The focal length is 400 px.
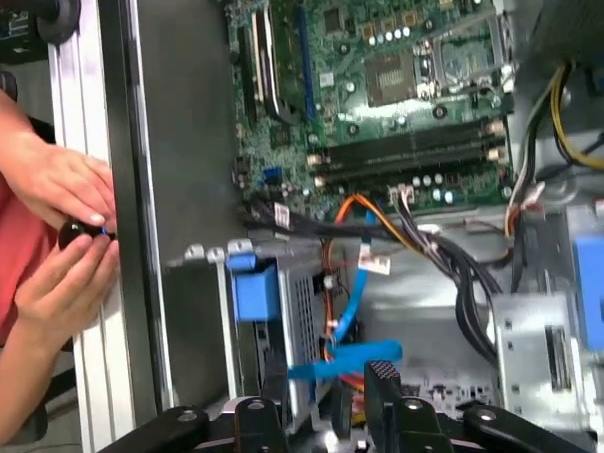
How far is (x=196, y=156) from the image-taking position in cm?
32.7

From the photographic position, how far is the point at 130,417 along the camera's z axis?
49.0 centimetres

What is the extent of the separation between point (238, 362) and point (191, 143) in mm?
176

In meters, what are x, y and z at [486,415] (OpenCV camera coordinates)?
(0.049, 0.050, 0.105)

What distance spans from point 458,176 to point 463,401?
17.7cm

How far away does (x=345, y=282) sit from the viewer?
0.347 meters

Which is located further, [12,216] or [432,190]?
[12,216]

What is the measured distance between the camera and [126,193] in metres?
0.255

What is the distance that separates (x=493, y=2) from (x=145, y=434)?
14.54 inches

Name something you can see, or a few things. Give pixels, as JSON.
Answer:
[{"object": "blue flat cable", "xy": [350, 356]}]

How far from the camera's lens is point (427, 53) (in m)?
0.331

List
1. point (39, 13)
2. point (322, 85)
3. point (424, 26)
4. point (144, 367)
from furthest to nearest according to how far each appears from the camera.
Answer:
point (39, 13)
point (322, 85)
point (424, 26)
point (144, 367)

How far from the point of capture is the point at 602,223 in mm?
169

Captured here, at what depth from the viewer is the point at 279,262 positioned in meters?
0.249

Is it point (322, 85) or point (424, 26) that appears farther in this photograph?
point (322, 85)

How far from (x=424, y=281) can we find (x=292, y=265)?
0.487 feet

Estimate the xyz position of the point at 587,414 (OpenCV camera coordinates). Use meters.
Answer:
(0.126, 0.083, 0.173)

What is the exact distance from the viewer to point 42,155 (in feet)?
1.563
